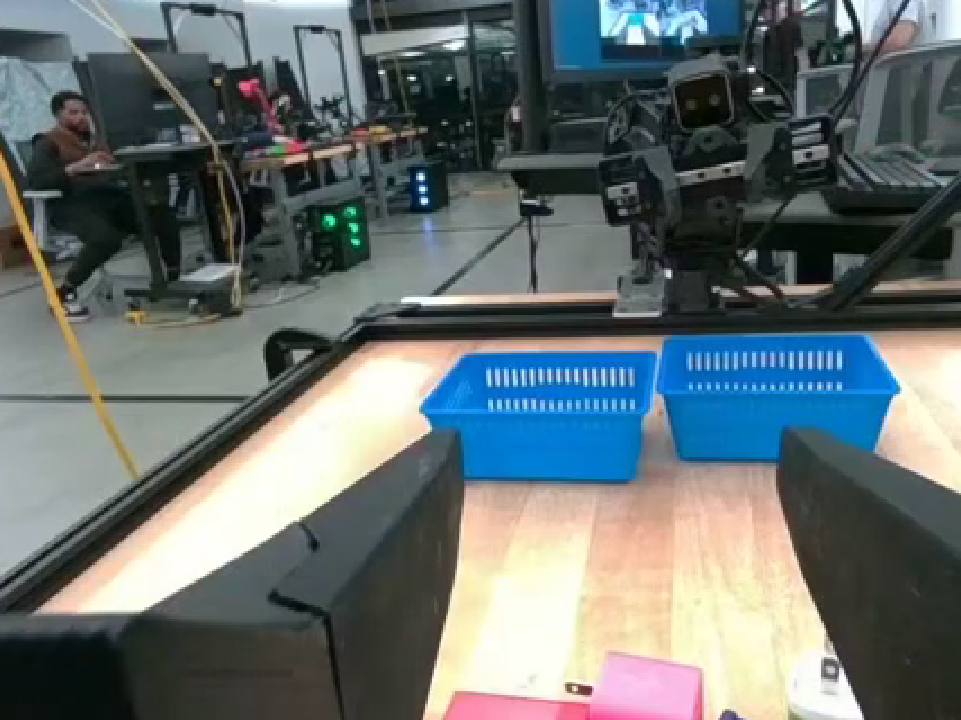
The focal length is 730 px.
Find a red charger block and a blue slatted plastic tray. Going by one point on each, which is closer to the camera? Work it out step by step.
Red charger block: pixel (647, 689), depth ~ 28.2 cm
Blue slatted plastic tray: pixel (568, 430), depth ~ 46.3 cm
Depths: 28.2 < 46.3
Closer to the camera: red charger block
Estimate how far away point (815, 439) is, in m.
0.097
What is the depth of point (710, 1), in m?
1.443
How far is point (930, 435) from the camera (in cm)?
50.5
